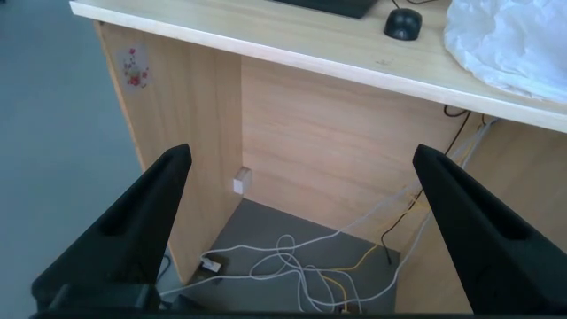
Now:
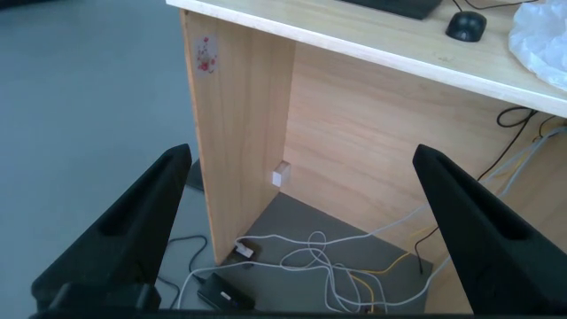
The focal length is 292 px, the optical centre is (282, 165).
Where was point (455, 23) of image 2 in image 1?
[392, 21]
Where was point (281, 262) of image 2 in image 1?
[250, 272]
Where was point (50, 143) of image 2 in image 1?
out of view
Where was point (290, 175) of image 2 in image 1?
[251, 180]
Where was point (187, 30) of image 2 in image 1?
[106, 43]
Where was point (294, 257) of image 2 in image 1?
[264, 265]
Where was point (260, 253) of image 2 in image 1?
[227, 266]
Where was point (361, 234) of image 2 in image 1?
[330, 233]
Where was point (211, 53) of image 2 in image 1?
[141, 66]
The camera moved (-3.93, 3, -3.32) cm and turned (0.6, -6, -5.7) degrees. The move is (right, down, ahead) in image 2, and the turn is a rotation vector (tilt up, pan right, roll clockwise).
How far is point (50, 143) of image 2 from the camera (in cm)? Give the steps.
In image 1: out of view, so can't triangulate
Depth ≈ 164.1 cm
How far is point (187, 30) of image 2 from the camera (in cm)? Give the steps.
In image 1: (106, 43)
Lens distortion: small
With the camera's turn undone = (106, 43) rotated by (-0.6, 6, 5.7) degrees = (158, 38)
Parallax in x = 158 - 187 = -29 px
Pixels from centre = 158 - 282 = -124 px
Depth = (focal length * move right - pixels from centre * move ahead) / parallax = (292 * (-3.93) - (-124) * (-3.32)) / (-29) = (-1147.56 - 411.68) / (-29) = -1559.24 / (-29) = 53.8 cm
